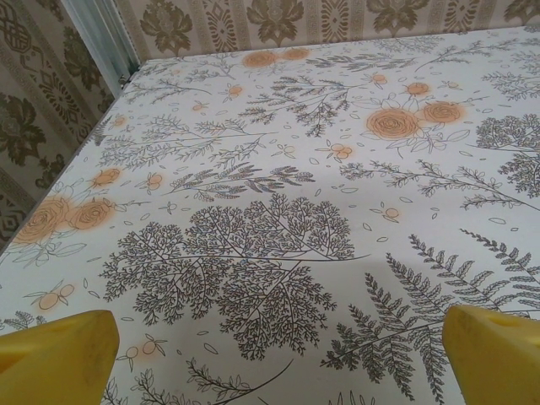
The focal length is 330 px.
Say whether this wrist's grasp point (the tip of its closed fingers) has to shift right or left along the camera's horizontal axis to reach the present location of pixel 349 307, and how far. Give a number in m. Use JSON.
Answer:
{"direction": "right", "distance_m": 0.038}

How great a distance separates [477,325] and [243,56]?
0.371 meters

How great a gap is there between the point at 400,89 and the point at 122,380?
29.9 centimetres

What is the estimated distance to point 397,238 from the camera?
0.193 m

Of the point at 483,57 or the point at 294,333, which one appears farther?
the point at 483,57

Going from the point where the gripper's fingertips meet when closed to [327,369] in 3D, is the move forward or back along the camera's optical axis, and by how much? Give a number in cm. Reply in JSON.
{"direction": "forward", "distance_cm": 5.8}

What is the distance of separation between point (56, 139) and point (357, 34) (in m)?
0.373

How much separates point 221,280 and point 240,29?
0.347 m

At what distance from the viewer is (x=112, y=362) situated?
9.3 centimetres

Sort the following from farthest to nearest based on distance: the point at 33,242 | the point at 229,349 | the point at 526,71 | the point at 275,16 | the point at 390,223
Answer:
the point at 275,16
the point at 526,71
the point at 33,242
the point at 390,223
the point at 229,349

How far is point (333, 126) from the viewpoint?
27.0 cm

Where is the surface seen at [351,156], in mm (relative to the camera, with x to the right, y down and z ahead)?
(58, -35, 244)

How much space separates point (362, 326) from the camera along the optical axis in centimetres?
16.2

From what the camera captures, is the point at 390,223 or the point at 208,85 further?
the point at 208,85

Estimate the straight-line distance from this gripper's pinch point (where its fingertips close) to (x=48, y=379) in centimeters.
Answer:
5.5

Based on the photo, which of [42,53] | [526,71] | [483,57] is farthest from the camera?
[42,53]

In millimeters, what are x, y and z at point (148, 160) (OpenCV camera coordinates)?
(-104, -36, 275)

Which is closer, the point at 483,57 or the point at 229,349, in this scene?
the point at 229,349

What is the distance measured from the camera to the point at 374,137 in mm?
255

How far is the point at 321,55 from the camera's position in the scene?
1.165ft

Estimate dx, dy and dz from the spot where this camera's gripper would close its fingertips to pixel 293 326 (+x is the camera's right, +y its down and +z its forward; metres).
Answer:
(0.009, 0.029, 0.074)

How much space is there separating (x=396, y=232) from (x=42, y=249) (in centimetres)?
23.6

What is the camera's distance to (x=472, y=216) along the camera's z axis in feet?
0.642

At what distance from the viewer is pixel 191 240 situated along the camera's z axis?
0.213 m

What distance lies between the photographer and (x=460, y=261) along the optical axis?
178 mm

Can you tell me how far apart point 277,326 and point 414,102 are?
218mm

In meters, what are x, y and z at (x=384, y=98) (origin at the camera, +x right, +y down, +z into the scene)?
(0.098, -0.092, 0.287)
